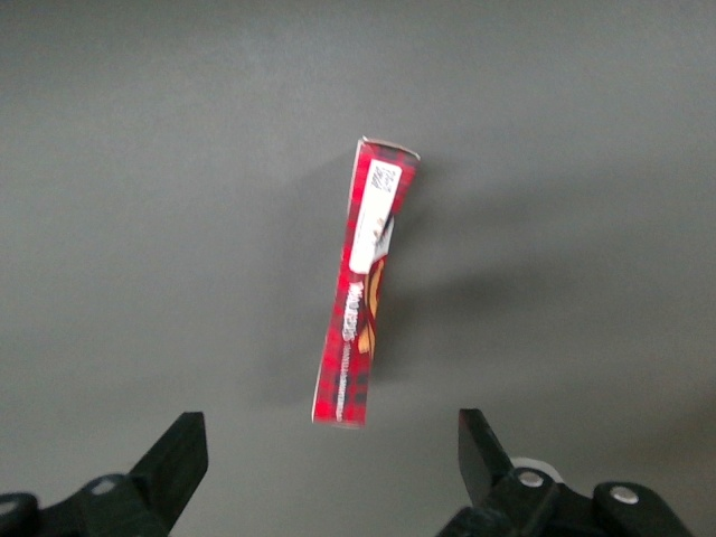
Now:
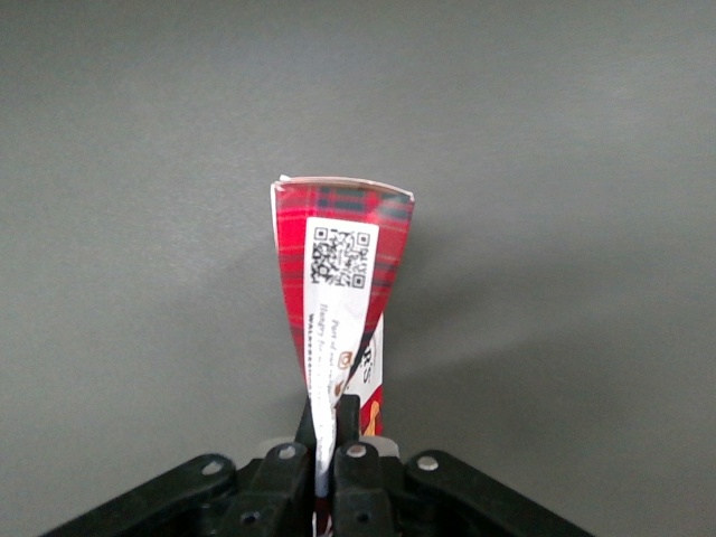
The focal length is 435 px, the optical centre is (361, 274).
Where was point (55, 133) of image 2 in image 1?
[196, 70]
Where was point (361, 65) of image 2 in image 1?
[398, 36]
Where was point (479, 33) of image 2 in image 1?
[479, 18]
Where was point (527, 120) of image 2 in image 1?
[504, 82]
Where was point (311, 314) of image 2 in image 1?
[368, 193]
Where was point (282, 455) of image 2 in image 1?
on the gripper
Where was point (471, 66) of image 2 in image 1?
[471, 42]
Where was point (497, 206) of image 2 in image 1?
[477, 140]
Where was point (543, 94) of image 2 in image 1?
[516, 65]
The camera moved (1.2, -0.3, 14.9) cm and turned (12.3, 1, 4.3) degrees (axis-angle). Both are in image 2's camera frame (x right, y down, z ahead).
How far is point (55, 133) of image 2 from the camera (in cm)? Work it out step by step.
Same point in image 1: (196, 70)
Lens distortion: small
Corrected for the turn = (196, 70) rotated by (-12.3, -1, -4.3) degrees = (188, 186)
Parallax in x = 188 - 55 = 133 px
Pixels from centre = 188 - 361 = -173 px
Depth = (focal length × move right - pixels from centre × move ahead) / parallax = (435 × 1.2 - (-173) × 14.9) / 133 = (522 - (-2577.7)) / 133 = 3099.7 / 133 = 23.3 cm
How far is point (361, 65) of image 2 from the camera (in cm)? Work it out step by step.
Same point in image 1: (398, 36)
Lens distortion: small
Corrected for the turn = (398, 36) rotated by (-12.3, -1, -4.3) degrees = (374, 145)
Parallax in y = 145 - 65 = 80 px
Pixels from centre = 145 - 274 = -129 px
Depth = (focal length × move down - pixels from centre × move ahead) / parallax = (435 × (-0.3) - (-129) × 14.9) / 80 = (-130.5 - (-1922.1)) / 80 = 1791.6 / 80 = 22.4 cm
